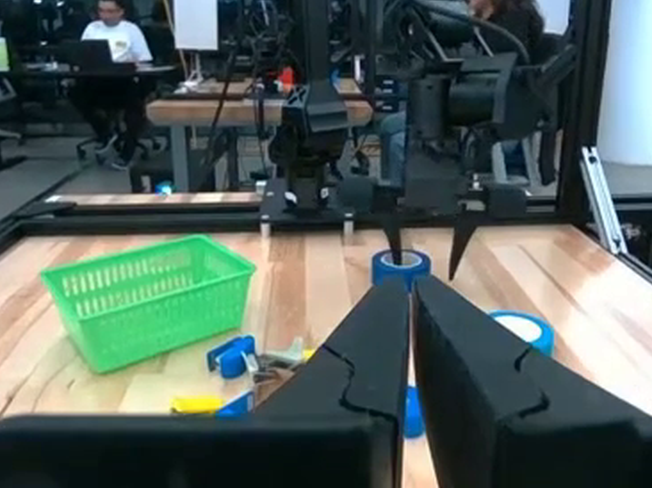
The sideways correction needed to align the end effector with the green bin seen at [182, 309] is 15.2cm left.
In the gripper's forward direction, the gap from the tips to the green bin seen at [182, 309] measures 30.8cm.
